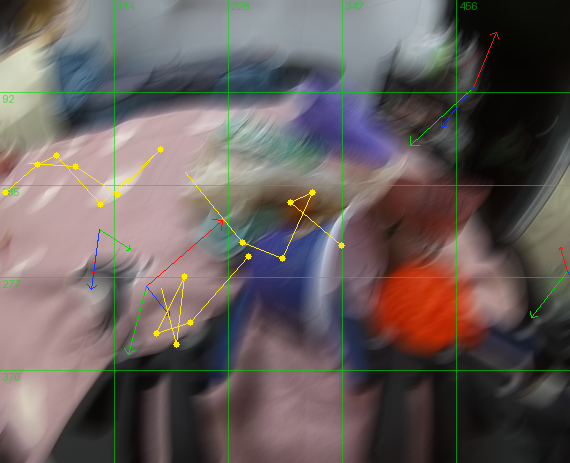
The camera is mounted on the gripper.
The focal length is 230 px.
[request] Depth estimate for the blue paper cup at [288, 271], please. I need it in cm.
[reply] Around 11.1cm.
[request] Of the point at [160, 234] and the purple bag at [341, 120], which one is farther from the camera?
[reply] The purple bag at [341, 120].
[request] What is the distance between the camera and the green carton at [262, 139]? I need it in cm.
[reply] Around 22.0cm.
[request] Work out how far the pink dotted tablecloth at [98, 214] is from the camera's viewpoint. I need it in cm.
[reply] Around 20.7cm.
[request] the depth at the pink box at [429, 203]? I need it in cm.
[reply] Around 11.9cm.
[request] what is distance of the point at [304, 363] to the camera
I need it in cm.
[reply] Around 11.8cm.
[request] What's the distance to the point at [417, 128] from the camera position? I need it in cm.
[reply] Around 54.6cm.
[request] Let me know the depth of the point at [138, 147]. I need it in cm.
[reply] Around 30.9cm.
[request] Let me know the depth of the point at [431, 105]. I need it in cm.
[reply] Around 57.0cm.
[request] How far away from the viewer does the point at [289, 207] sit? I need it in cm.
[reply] Around 20.2cm.
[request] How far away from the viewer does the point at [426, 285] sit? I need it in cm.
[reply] Around 11.0cm.
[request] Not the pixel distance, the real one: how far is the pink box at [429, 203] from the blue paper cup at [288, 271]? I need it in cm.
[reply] Around 9.1cm.
